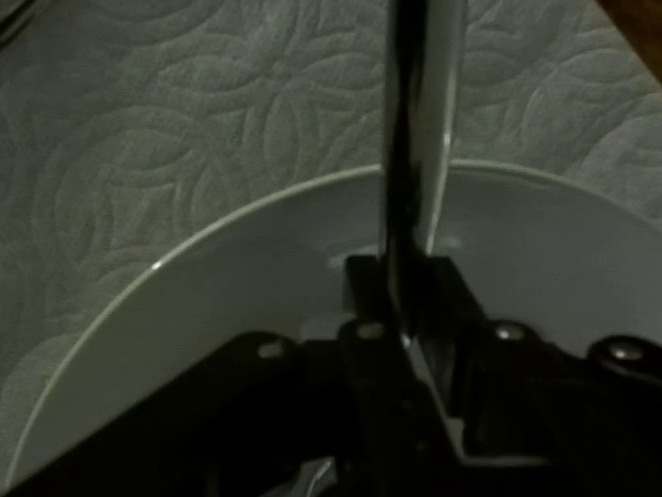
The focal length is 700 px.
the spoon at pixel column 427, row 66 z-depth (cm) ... 15.6
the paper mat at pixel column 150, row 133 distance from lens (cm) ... 17.8
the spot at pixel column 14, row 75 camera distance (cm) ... 16.8
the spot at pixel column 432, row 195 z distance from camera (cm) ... 16.8
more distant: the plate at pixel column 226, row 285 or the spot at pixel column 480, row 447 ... plate at pixel column 226, row 285
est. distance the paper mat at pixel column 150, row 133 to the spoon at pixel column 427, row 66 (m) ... 0.073
